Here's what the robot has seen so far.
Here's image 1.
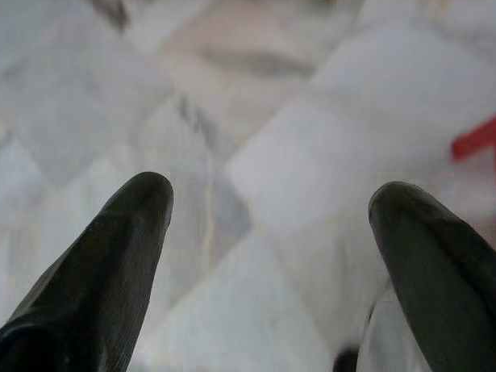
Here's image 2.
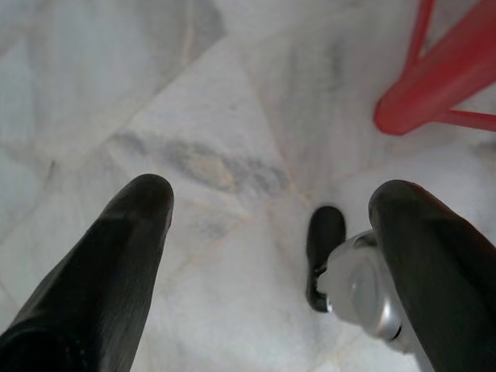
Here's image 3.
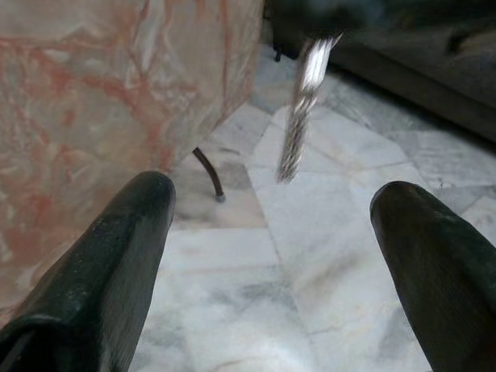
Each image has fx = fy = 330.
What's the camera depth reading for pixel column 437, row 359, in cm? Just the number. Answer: 7.1
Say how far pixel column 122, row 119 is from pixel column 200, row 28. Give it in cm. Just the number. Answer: 21.6
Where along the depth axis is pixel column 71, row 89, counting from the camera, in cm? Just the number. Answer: 40.9
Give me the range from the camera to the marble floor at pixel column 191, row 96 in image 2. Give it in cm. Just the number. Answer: 68.5
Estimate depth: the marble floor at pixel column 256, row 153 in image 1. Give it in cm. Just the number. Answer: 63.3
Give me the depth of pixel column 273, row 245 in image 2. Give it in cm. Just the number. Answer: 64.6
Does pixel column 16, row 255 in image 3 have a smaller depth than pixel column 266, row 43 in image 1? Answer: Yes
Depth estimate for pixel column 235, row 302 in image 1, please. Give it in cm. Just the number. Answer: 54.1
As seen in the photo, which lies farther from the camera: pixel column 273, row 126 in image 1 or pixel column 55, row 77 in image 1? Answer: pixel column 55, row 77 in image 1
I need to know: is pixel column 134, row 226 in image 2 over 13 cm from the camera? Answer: No
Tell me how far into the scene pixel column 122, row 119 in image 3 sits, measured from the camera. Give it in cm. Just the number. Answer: 51.7
